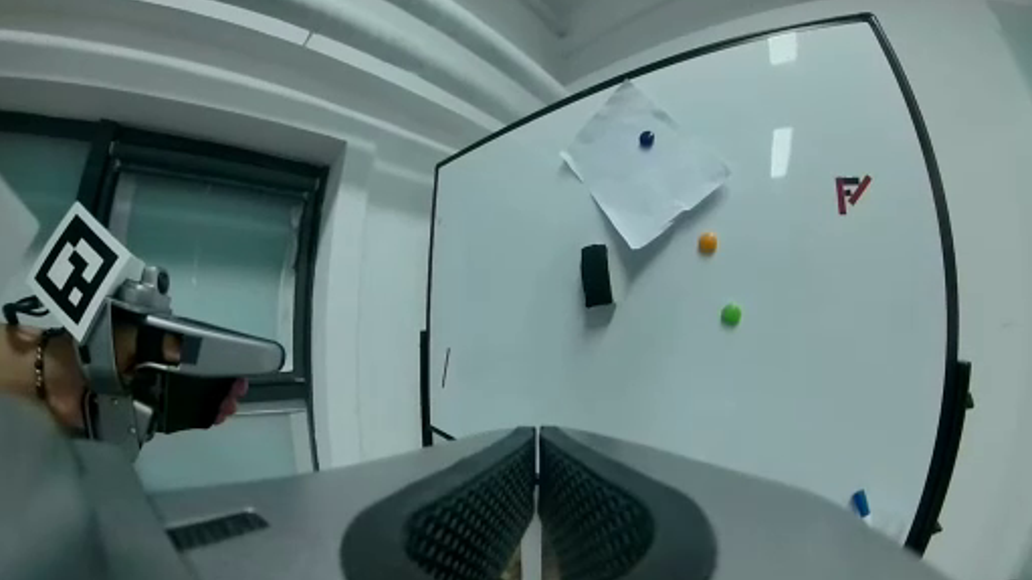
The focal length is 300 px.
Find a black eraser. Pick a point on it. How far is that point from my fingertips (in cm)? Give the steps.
Where the fingertips would meet: at (517, 416), depth: about 10.7 cm
Black eraser: at (596, 285), depth: about 54.2 cm
Forward = object depth - fingertip depth = 54.2 - 10.7 = 43.5 cm
Right of the fingertips: about 11.6 cm
Down from the fingertips: about -3.1 cm
Distance = sqrt(forward^2 + right^2 + down^2) = sqrt(43.5^2 + 11.6^2 + (-3.1)^2) = 45.1 cm
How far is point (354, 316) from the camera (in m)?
0.935
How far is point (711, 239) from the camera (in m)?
0.445
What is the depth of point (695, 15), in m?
1.234
